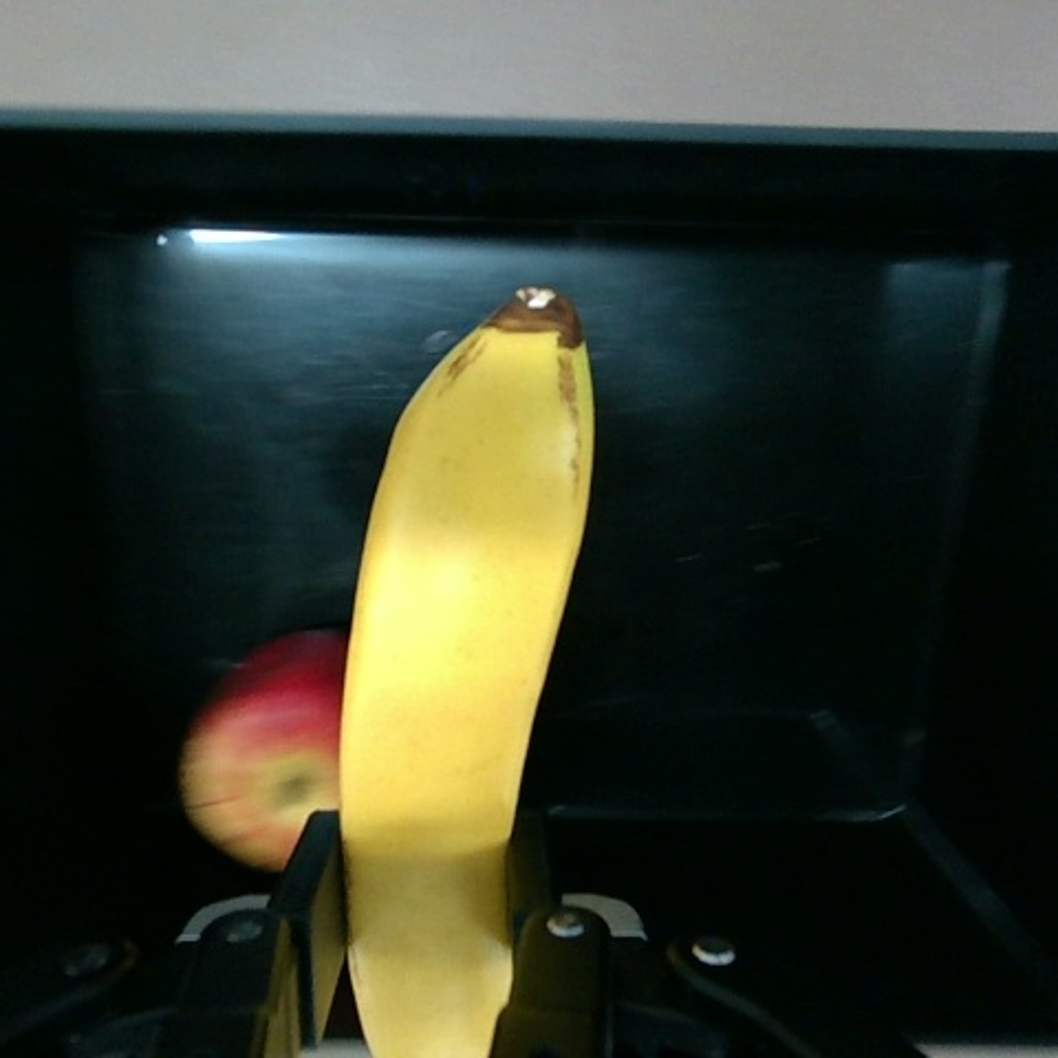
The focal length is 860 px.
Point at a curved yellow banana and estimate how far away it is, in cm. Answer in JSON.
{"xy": [459, 662], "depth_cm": 13.5}
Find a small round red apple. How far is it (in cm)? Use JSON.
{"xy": [261, 776], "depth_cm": 25.4}
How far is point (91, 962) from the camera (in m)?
0.108
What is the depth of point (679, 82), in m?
0.266
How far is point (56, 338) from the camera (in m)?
0.265
